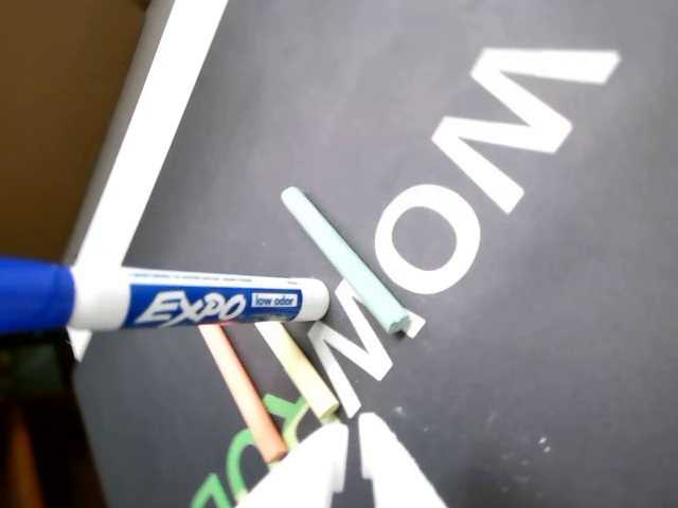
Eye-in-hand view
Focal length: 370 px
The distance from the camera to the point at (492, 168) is 12.0 centimeters.
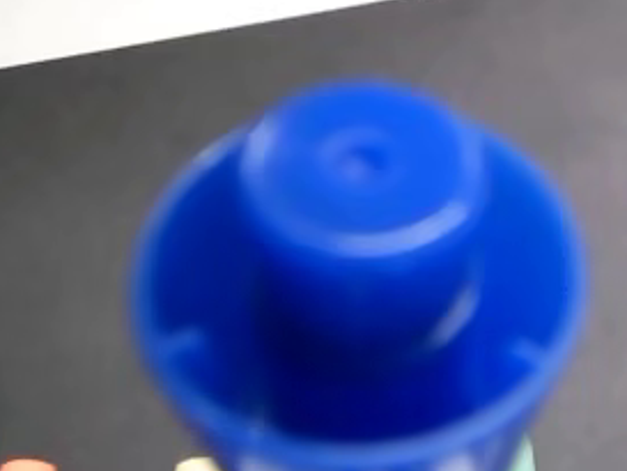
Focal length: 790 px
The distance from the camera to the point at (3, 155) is 21.3 centimeters.
